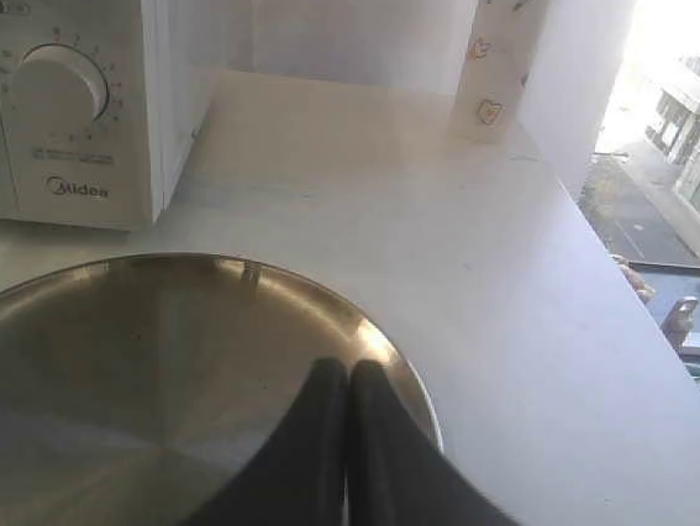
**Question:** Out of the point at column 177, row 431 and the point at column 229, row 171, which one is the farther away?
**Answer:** The point at column 229, row 171.

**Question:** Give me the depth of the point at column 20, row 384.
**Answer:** 286 millimetres.

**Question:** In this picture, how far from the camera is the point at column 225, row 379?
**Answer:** 311 millimetres.

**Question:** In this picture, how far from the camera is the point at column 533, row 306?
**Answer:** 413 millimetres.

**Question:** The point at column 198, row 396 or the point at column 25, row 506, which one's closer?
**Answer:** The point at column 25, row 506.

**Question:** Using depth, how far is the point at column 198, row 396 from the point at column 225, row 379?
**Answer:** 16 millimetres.

